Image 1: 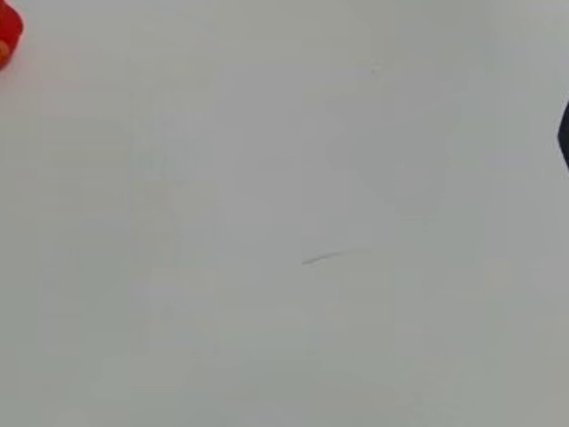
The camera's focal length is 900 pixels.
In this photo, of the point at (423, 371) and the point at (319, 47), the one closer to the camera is the point at (423, 371).
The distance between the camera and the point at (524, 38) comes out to 48 cm.
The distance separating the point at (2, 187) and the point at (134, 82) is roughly 9 cm.
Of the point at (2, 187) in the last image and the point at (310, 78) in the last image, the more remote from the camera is the point at (310, 78) in the last image.
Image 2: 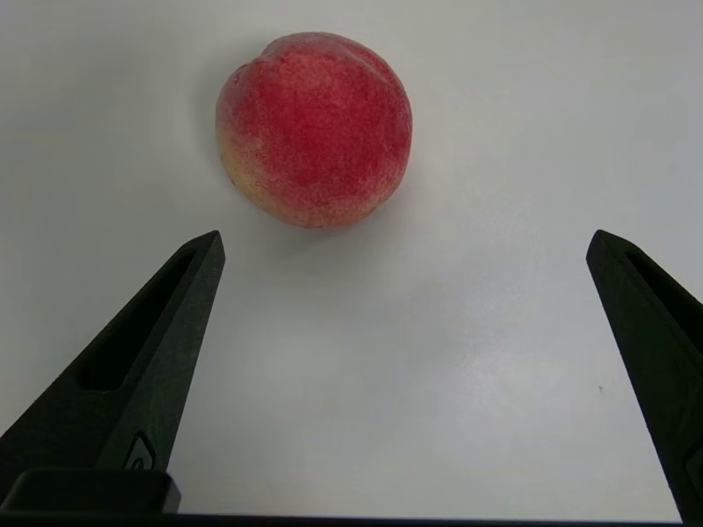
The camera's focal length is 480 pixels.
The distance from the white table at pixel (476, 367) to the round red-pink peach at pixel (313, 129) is 15 cm.
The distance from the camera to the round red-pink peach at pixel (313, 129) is 15 cm.
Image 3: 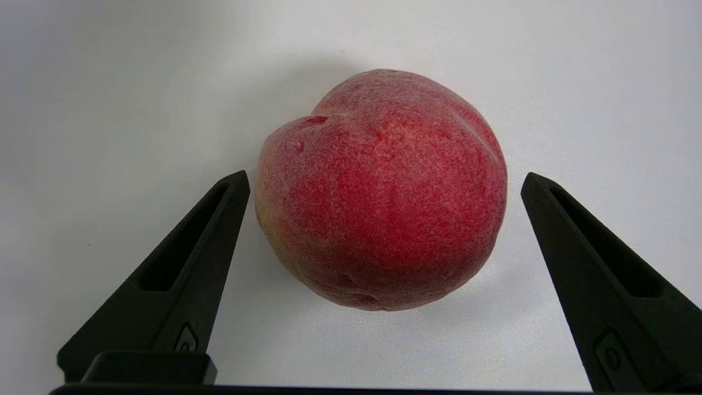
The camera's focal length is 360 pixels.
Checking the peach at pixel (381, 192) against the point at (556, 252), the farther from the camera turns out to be the point at (556, 252).
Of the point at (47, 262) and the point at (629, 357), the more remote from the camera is the point at (47, 262).
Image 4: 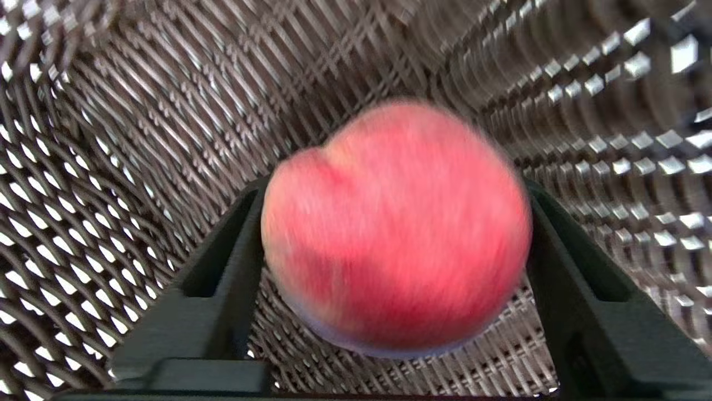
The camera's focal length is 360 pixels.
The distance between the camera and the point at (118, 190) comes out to 15 cm.
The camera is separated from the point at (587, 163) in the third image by 17 cm.
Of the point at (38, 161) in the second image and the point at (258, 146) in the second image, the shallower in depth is the point at (258, 146) in the second image.
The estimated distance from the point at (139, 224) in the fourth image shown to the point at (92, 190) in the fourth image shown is 2 cm.
